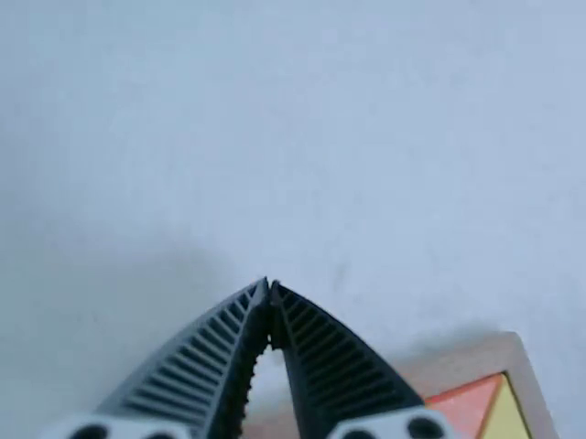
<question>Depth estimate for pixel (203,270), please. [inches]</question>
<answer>5.6 in</answer>
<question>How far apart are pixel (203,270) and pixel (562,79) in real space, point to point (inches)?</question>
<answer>6.5 in</answer>
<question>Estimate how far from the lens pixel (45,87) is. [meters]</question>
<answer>0.161 m</answer>
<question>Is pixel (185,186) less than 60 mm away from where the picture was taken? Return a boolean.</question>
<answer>false</answer>
